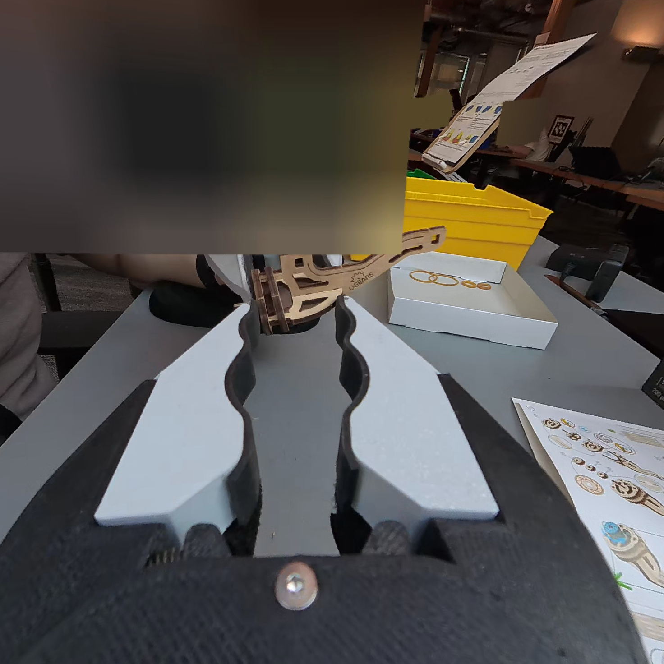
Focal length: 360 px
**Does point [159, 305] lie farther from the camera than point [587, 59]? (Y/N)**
N

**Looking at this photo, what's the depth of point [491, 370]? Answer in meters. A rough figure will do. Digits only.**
0.4

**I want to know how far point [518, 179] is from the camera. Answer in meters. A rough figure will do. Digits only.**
3.7

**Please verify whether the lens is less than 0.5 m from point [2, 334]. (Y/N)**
Y

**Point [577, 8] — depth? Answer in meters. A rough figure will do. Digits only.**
5.3

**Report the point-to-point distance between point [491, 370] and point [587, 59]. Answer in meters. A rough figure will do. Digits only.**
6.9

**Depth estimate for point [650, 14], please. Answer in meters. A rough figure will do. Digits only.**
4.9

